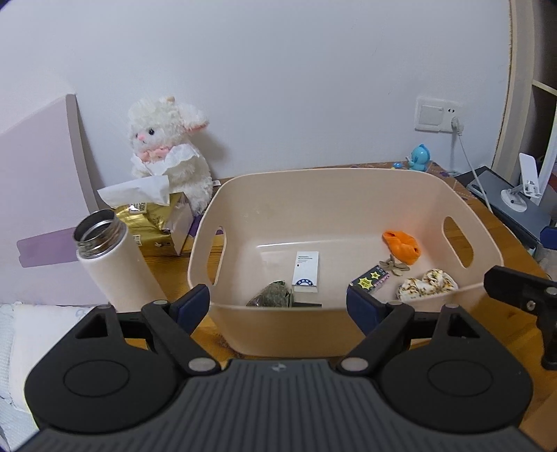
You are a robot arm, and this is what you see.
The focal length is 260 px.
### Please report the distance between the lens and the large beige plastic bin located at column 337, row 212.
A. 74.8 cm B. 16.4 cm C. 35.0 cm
C

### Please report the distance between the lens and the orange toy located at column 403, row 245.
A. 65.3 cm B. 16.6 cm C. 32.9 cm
C

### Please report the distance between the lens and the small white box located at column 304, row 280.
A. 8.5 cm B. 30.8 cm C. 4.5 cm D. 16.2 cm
B

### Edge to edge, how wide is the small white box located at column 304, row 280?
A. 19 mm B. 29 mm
B

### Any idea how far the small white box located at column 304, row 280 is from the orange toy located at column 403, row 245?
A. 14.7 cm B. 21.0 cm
A

